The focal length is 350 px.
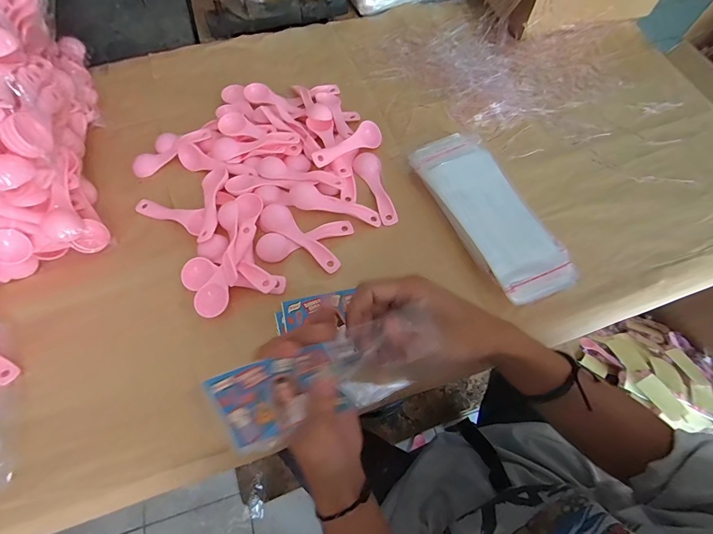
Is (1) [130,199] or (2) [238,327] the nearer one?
(2) [238,327]

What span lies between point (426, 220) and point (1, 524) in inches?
19.14

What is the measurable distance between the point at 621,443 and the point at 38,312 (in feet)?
1.99

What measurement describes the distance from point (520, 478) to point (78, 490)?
0.48 meters

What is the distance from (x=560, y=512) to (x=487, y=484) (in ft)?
0.45

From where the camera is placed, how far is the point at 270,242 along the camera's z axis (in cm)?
40.7

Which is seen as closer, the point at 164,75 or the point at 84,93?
the point at 84,93

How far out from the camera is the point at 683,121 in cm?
55.9

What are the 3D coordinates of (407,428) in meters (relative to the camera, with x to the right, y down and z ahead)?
(0.166, 0.528, 1.153)

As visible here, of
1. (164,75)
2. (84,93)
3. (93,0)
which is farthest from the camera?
(93,0)

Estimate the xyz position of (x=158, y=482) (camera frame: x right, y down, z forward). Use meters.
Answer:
(-0.178, 0.194, 0.318)

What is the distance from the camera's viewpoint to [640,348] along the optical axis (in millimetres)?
989

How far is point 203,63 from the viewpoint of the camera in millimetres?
570

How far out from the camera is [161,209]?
1.422 feet

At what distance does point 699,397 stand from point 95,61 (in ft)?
4.99

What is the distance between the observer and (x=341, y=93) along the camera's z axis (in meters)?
0.53

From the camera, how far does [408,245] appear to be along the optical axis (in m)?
0.43

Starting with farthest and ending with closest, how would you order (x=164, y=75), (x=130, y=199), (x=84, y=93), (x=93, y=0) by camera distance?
(x=93, y=0) > (x=164, y=75) > (x=84, y=93) > (x=130, y=199)

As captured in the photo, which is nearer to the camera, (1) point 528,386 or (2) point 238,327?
(1) point 528,386

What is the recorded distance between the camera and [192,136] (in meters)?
0.46

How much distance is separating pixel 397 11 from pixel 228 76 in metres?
0.32

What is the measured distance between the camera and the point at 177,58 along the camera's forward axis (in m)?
0.57

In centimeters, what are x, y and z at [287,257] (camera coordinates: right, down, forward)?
(-7.9, -1.1, 40.4)
